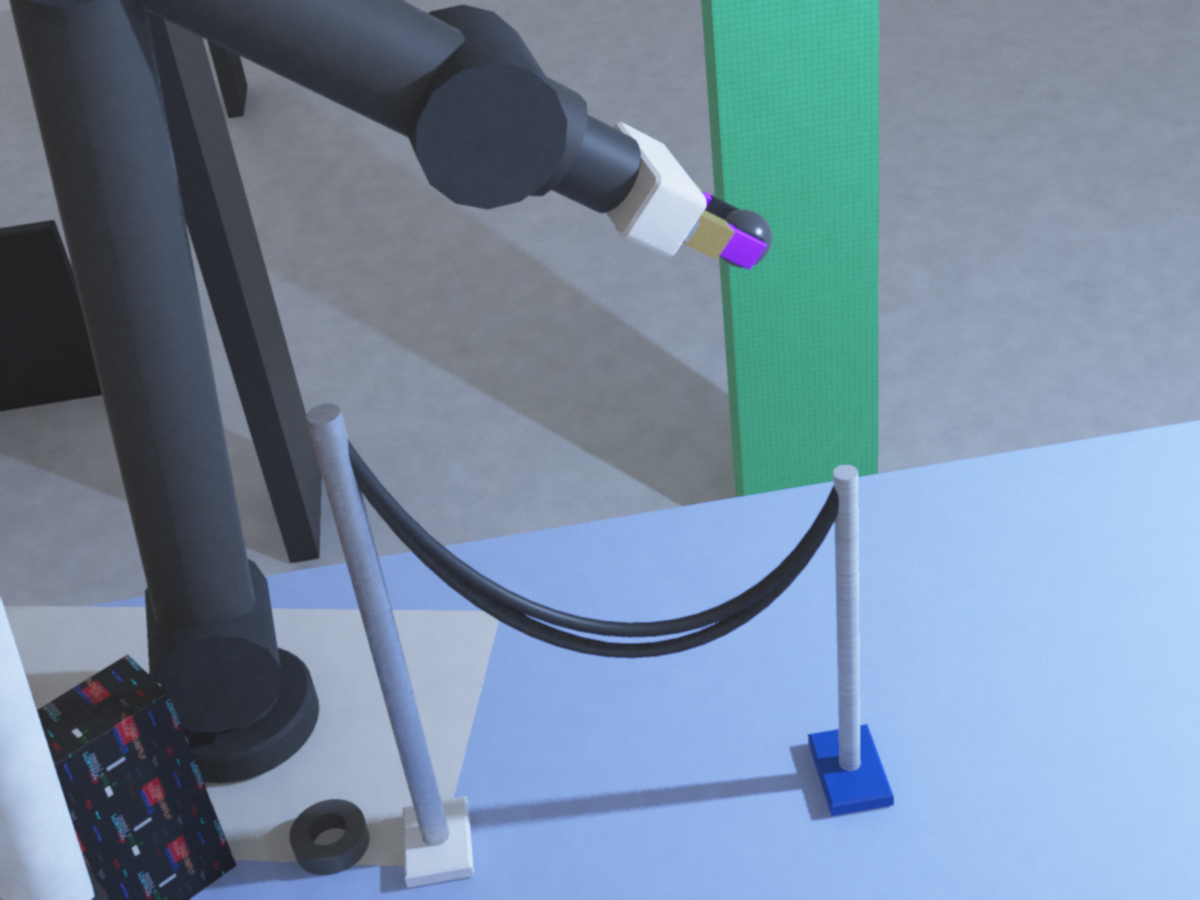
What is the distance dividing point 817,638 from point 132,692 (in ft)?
1.962

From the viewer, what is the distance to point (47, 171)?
429.8cm

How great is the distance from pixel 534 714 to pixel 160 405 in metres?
0.437

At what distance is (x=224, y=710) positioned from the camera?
129.0cm

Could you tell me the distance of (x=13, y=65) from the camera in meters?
4.967

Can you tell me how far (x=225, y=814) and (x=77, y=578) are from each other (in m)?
1.694

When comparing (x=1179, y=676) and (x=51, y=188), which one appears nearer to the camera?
(x=1179, y=676)

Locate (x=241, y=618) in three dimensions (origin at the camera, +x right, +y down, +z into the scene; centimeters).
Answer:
(-29.6, 13.9, 127.2)

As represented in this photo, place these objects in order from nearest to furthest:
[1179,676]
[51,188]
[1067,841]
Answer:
[1067,841] → [1179,676] → [51,188]

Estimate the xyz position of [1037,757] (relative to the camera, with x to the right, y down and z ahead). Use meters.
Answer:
(0.357, 0.251, 1.257)

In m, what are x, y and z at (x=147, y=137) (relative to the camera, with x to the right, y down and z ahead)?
(-0.301, -0.208, 1.025)

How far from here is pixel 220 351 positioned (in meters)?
3.444

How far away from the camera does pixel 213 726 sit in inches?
51.07

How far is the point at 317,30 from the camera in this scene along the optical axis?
1.003 metres

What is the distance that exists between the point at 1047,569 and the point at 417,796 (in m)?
0.625

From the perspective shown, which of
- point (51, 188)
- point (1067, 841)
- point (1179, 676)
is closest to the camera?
point (1067, 841)

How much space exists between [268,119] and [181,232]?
11.442ft

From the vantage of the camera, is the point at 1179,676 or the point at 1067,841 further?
the point at 1179,676

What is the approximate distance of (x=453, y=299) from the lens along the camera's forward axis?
3.514 meters

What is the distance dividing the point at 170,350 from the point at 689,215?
390mm

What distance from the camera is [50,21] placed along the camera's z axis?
0.961 m

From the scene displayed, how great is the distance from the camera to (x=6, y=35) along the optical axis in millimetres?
5194
